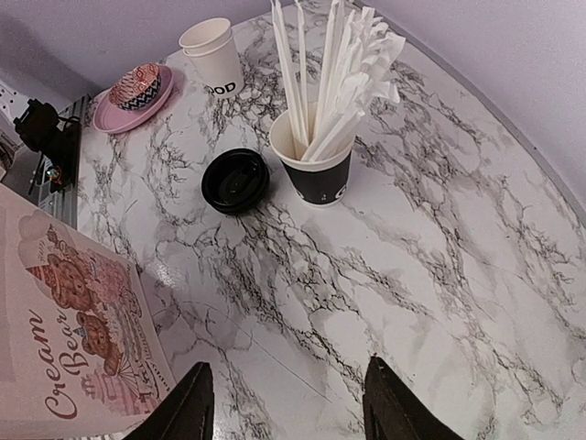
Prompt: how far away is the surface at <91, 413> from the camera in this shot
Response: 17.5 centimeters

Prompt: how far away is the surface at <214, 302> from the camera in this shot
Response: 36.3 centimeters

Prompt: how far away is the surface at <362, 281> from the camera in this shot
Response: 34.2 centimeters

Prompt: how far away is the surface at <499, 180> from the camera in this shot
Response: 36.1 centimeters

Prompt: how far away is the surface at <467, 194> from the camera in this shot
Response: 36.2 centimeters

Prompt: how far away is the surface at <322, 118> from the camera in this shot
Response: 31.1 centimeters

